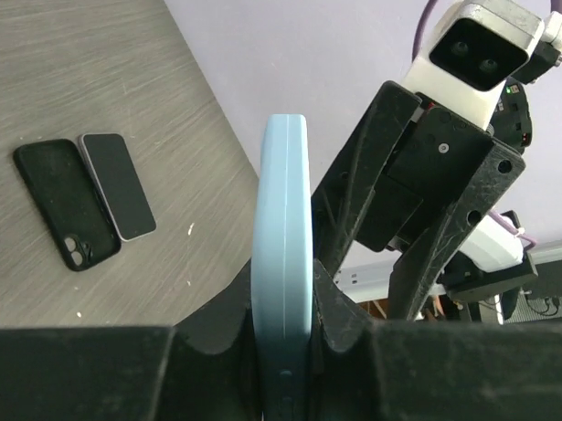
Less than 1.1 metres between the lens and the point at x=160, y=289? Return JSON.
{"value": true}
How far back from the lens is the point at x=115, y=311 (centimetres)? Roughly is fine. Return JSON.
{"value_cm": 48}
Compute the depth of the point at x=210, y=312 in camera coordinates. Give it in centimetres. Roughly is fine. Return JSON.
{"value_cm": 9}
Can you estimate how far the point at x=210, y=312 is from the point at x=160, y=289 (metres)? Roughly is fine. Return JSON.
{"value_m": 0.50}
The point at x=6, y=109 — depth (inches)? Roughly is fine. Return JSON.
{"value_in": 17}
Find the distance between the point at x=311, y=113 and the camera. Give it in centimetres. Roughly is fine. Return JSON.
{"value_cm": 83}
